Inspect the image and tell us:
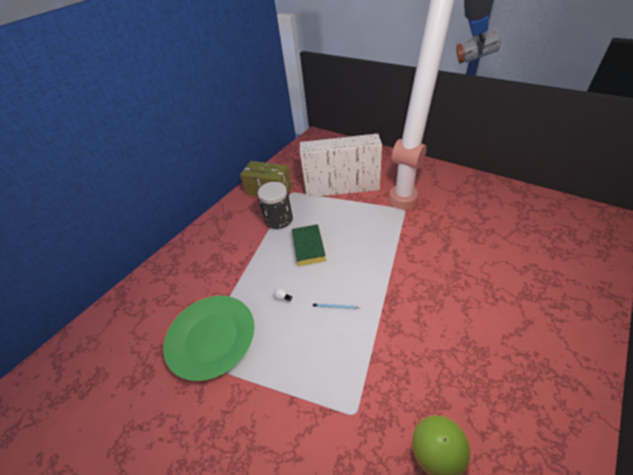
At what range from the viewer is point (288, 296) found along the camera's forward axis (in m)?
0.743

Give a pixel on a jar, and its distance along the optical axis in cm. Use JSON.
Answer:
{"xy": [472, 49], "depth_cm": 101.2}

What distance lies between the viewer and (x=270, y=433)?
57.9cm

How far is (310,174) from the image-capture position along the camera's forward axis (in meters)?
0.935

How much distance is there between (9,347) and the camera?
0.781m

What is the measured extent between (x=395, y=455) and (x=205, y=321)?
448 mm

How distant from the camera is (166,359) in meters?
0.672

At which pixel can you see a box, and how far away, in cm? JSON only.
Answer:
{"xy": [341, 165], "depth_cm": 91.8}

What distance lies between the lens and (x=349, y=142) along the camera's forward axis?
2.942 ft

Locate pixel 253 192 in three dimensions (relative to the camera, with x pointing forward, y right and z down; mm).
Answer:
(1011, -187, -134)

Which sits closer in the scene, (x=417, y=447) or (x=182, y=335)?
(x=417, y=447)

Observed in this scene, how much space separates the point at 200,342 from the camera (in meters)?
0.703

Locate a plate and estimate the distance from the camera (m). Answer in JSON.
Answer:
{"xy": [209, 337], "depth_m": 0.708}

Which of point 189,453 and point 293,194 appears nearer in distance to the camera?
point 189,453

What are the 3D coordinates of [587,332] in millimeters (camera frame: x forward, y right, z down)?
(647, 518, 180)

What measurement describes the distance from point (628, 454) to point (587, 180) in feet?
2.073

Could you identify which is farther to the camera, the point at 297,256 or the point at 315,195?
the point at 315,195

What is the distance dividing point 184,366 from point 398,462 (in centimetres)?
42.0

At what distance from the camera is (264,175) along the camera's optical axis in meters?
0.960

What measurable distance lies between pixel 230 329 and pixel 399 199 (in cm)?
52.9
